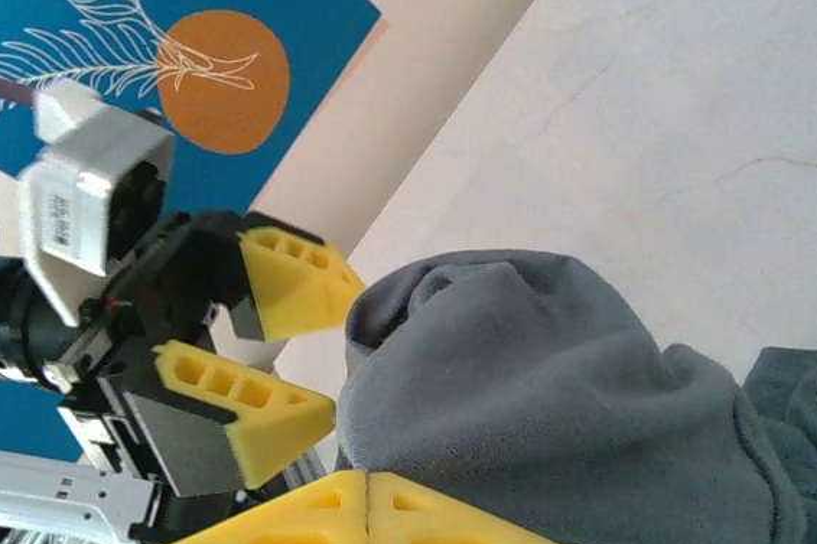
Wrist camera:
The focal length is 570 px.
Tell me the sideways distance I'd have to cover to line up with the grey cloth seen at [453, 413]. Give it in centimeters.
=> 1.9 cm to the right.
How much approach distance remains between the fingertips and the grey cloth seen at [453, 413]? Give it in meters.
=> 0.035 m.
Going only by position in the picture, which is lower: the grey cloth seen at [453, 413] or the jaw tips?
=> The jaw tips.
